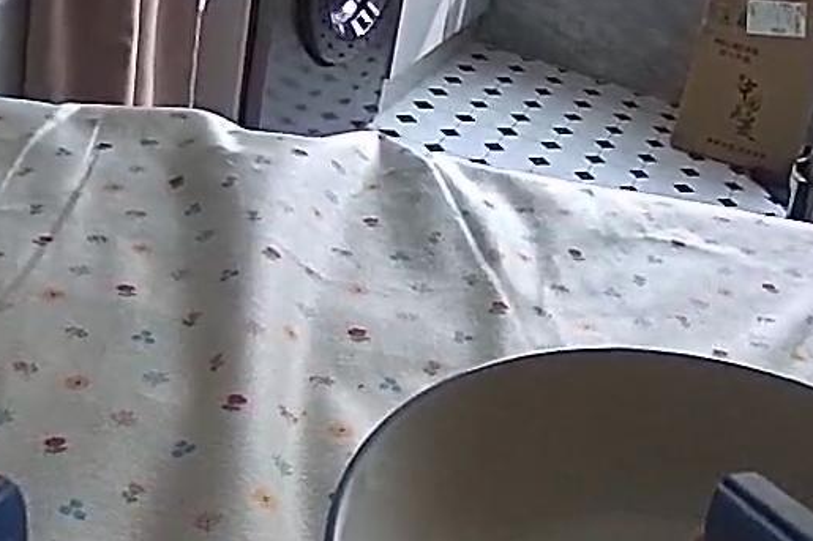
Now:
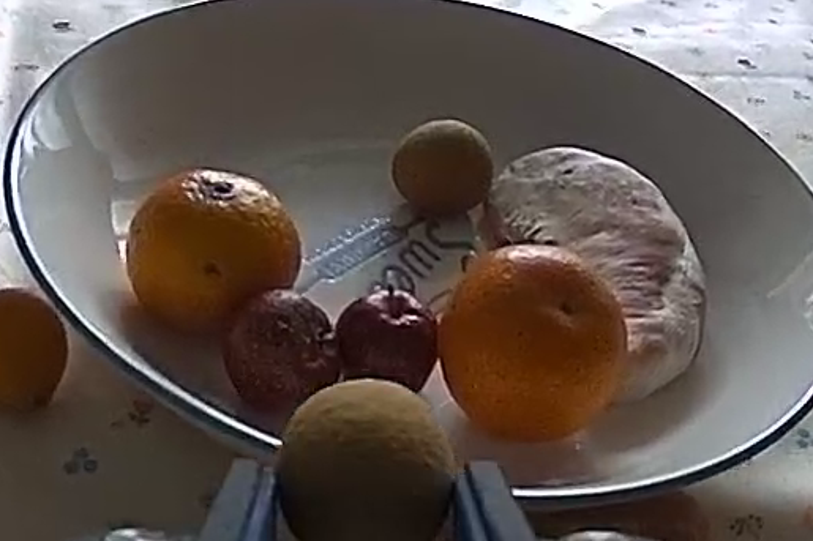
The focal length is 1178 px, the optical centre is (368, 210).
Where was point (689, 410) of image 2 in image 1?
out of view
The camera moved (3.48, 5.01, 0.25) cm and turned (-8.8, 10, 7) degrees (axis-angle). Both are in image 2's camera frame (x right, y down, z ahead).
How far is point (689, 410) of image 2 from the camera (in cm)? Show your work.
Match in image 1: out of view, so can't triangulate
Depth ~ 26.4 cm
